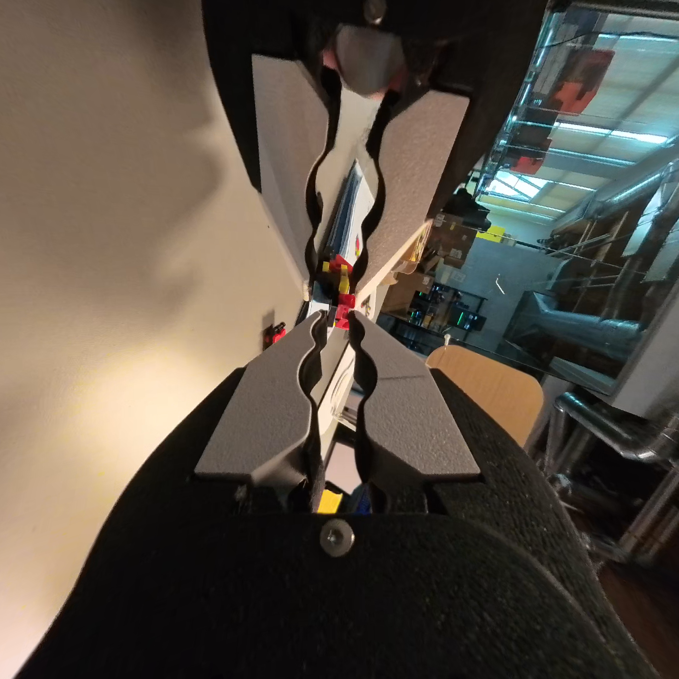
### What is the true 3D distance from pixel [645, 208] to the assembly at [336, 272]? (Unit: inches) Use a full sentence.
The actual distance between pixel [645, 208] and the assembly at [336, 272] is close to 227.7 inches.

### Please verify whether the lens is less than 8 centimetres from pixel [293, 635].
yes

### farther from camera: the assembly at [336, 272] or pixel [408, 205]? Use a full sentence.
Checking the assembly at [336, 272] against pixel [408, 205], the farther from the camera turns out to be the assembly at [336, 272].

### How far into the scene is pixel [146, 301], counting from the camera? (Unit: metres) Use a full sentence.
The distance from the camera to pixel [146, 301] is 0.139 metres.

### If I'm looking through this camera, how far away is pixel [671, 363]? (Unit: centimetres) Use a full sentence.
From the lens, pixel [671, 363] is about 220.7 centimetres away.

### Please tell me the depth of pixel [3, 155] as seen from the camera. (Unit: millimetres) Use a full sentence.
In this image, the depth of pixel [3, 155] is roughly 82 millimetres.

